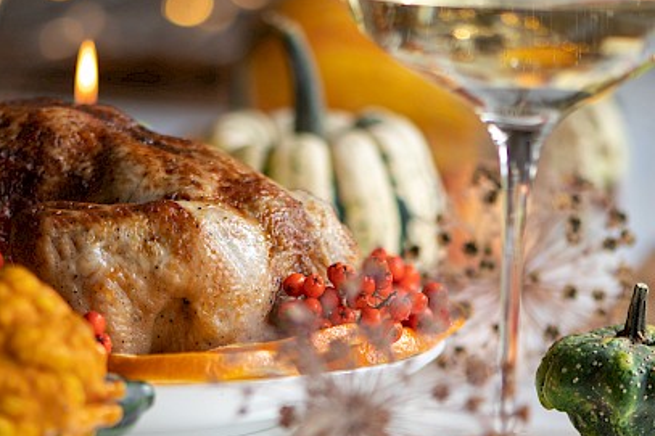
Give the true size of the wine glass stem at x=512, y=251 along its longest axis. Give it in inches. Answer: 4.4
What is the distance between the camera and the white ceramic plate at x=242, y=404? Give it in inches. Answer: 40.2
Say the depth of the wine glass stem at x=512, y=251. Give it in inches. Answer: 38.9
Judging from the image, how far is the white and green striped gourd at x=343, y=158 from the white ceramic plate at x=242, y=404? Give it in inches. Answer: 21.8
